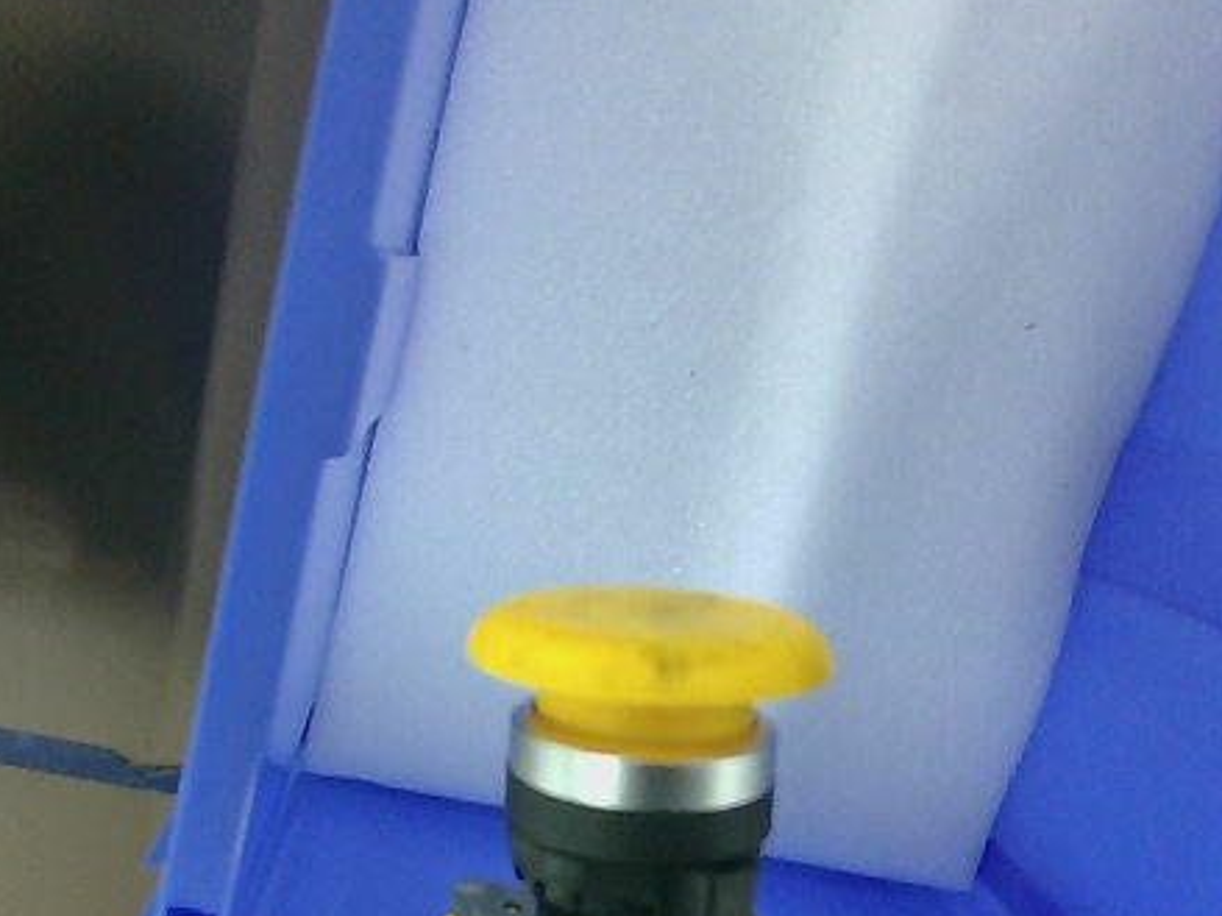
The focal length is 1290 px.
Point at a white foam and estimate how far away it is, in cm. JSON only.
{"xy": [805, 260], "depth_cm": 29.4}
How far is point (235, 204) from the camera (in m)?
0.31
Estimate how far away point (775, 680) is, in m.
0.14
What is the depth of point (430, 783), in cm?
32.2
